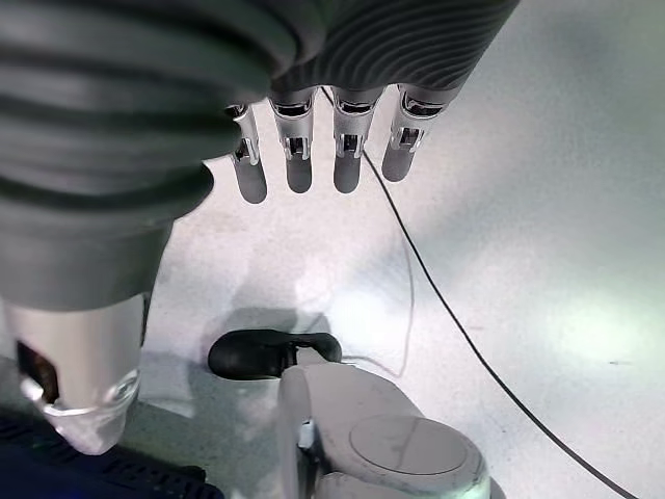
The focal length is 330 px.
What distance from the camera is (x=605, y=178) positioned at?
0.582 m

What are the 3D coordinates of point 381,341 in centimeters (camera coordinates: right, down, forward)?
(10.5, 12.2, 52.8)

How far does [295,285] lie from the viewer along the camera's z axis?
530mm

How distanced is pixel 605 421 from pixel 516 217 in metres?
0.360

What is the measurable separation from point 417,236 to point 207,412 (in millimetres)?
427

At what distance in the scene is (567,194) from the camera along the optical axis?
0.573 metres

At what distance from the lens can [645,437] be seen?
1.752 feet

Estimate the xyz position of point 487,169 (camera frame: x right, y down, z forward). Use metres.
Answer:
(0.293, -0.163, 0.564)

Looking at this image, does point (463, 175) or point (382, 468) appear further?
point (463, 175)

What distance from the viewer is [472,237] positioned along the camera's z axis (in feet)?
1.808

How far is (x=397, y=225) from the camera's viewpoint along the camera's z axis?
0.554m

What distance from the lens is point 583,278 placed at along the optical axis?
0.551 m

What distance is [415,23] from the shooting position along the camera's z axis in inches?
2.45

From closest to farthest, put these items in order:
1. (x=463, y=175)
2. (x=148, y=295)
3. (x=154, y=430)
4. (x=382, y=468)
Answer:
1. (x=148, y=295)
2. (x=382, y=468)
3. (x=154, y=430)
4. (x=463, y=175)

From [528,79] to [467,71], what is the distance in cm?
67.5

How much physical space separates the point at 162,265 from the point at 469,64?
1.662ft

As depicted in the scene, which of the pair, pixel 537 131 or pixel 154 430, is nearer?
pixel 154 430

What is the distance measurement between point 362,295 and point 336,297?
4.3 cm

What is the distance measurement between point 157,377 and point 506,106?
2.382ft

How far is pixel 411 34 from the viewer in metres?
0.065

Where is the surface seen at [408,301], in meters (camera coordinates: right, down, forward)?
(0.151, 0.059, 0.536)

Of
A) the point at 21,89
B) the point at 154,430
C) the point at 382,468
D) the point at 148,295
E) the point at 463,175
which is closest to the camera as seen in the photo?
the point at 21,89

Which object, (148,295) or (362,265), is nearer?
(148,295)
